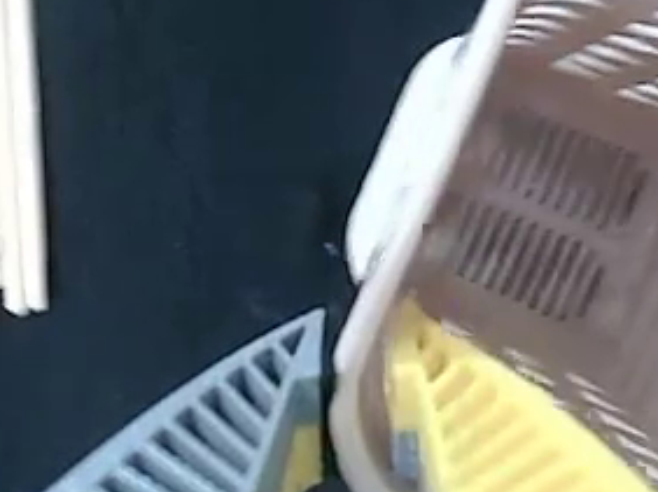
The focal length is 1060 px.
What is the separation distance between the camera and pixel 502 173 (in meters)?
0.25

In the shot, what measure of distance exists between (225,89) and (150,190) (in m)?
0.03

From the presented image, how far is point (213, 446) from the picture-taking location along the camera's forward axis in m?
0.11

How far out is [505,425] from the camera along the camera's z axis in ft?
0.37

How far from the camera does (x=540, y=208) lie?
9.95 inches

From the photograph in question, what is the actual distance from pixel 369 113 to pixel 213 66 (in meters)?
0.04

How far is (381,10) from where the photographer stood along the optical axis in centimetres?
27.1

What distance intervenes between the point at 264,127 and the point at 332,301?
5.0 centimetres

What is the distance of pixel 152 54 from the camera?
0.28 meters

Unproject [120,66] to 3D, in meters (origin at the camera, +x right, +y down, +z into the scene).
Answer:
(-0.055, -0.047, 0.280)

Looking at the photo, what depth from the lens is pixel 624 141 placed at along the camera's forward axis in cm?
24.7

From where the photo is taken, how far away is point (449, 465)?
0.356 ft

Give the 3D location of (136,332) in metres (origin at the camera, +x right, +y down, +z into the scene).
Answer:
(-0.051, 0.023, 0.290)

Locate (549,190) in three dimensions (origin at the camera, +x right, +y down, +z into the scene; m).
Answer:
(0.053, -0.013, 0.252)

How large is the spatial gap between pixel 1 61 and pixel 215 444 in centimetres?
19.4

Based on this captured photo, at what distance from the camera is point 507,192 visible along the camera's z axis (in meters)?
0.25

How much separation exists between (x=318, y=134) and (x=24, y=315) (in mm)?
93

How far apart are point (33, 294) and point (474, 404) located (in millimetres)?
196
